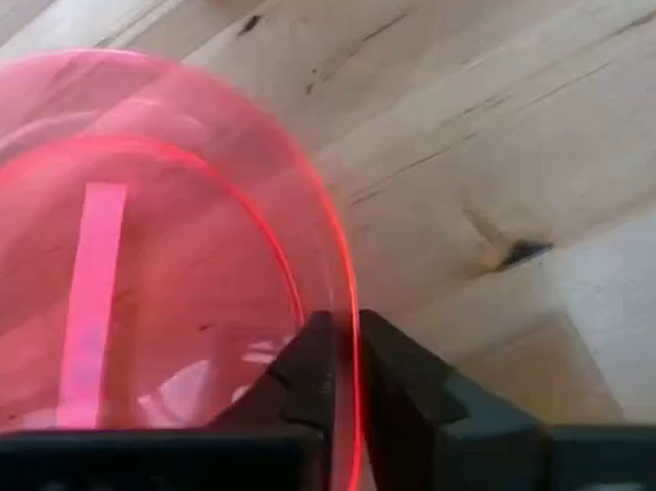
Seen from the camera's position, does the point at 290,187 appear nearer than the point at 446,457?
No

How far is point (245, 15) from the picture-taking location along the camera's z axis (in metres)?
0.116

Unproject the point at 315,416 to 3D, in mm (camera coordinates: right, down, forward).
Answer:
(-2, 22, 60)

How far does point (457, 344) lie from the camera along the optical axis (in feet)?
0.325

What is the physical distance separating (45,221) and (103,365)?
1.80 inches

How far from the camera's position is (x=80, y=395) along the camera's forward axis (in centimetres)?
12.2

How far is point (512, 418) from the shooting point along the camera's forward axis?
0.061 meters

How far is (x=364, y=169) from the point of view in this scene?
0.106 metres

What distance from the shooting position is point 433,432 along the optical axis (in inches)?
2.43

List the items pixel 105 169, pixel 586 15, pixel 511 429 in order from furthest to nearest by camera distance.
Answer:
pixel 105 169
pixel 586 15
pixel 511 429

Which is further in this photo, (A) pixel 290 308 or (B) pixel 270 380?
(A) pixel 290 308

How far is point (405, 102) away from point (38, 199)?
107 millimetres

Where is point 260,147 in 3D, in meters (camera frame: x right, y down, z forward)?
(-0.017, -0.024, 0.115)

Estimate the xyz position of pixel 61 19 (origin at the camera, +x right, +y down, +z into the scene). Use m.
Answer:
(-0.077, -0.065, 0.132)

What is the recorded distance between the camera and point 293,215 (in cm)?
11.3

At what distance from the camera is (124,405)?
0.118 meters

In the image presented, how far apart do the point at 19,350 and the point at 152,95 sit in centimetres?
8.2

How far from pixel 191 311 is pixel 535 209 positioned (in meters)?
0.083

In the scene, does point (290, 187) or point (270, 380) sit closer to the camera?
point (270, 380)

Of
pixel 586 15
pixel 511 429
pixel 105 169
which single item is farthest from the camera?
pixel 105 169

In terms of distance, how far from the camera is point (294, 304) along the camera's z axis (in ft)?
0.360

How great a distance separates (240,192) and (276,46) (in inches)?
1.43

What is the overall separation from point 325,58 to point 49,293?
0.099m
